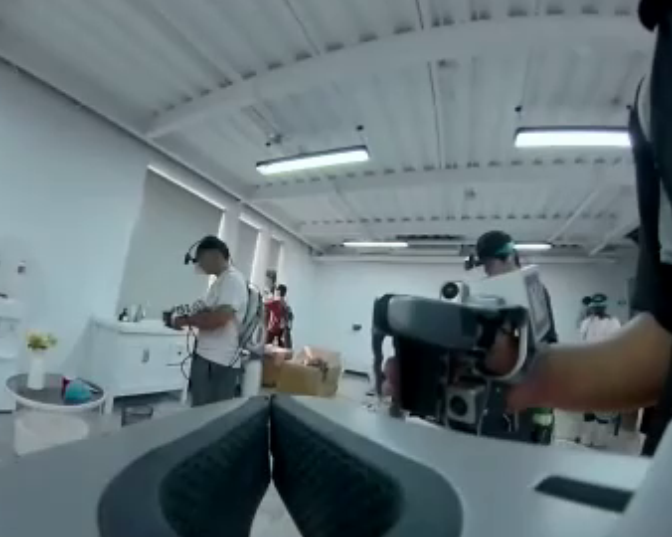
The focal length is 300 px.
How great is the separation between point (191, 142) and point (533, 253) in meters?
5.91

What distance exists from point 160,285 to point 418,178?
346.7cm

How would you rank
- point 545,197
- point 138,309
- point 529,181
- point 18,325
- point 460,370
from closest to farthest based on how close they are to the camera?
point 460,370
point 18,325
point 138,309
point 529,181
point 545,197

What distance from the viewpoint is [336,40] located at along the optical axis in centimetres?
183.4

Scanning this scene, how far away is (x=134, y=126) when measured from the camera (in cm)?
247.8

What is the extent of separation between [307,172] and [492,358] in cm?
393.5

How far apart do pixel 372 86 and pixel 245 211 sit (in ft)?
10.29

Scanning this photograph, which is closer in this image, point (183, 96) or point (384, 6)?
point (384, 6)

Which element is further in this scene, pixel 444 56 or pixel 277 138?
pixel 277 138

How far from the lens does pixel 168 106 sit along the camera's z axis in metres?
2.46

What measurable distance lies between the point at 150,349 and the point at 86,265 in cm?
105.7

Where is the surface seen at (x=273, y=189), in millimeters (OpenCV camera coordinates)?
(-912, -1181, 4305)

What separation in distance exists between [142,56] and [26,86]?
116.4cm

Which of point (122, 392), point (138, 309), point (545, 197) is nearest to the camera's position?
point (122, 392)

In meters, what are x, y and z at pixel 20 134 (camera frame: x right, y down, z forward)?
(-2.622, -1.159, 1.531)

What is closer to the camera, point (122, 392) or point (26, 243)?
point (26, 243)

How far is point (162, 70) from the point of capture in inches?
77.91

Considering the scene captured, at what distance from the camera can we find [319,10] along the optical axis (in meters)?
1.58

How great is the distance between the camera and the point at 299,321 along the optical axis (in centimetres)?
561.2

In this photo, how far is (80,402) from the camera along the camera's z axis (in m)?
1.21

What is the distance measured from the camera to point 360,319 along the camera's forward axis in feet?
17.94

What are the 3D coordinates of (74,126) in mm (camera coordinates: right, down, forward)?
(-2454, -1390, 2009)

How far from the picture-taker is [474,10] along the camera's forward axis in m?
1.51
